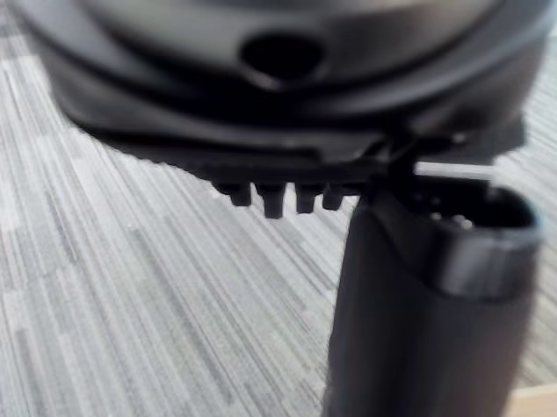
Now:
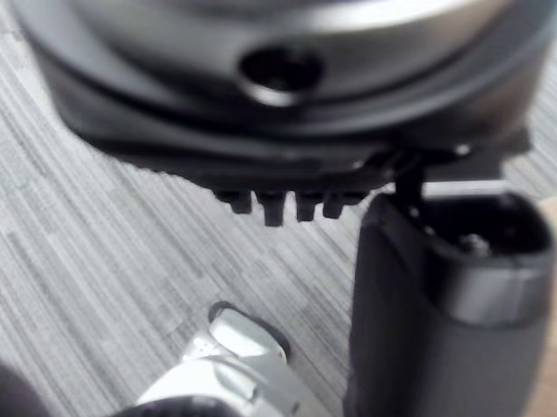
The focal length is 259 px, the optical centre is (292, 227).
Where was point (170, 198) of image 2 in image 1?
[205, 294]
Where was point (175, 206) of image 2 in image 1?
[208, 303]
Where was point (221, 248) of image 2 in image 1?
[258, 360]
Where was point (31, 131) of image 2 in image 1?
[74, 217]
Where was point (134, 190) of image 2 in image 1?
[167, 283]
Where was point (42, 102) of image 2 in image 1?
[93, 190]
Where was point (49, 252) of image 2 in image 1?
[55, 357]
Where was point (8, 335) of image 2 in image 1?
out of view
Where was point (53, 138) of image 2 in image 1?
[95, 225]
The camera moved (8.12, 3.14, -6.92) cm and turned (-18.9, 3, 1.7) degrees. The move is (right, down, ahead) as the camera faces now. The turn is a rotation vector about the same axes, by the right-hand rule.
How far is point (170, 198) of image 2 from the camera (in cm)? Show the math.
Match in image 1: (205, 294)
Lens distortion: small
Without the rotation = (205, 294) rotated by (18.9, -3, -1.7) degrees = (193, 210)
Disparity in x = 193 - 170 = 23 px
Pixels from centre = 193 - 292 = -99 px
Depth = (focal length × move right - pixels from centre × move ahead) / disparity = (259 × 8.12 - (-99) × (-6.92)) / 23 = (2103.08 - 685.08) / 23 = 1418 / 23 = 61.7 cm
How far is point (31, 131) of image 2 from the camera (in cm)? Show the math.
Match in image 1: (74, 217)
Lens distortion: small
Without the rotation = (74, 217) rotated by (18.9, -3, -1.7) degrees = (32, 132)
Disparity in x = 32 - 31 = 1 px, too small to triangulate
Depth ≈ 59.9 cm
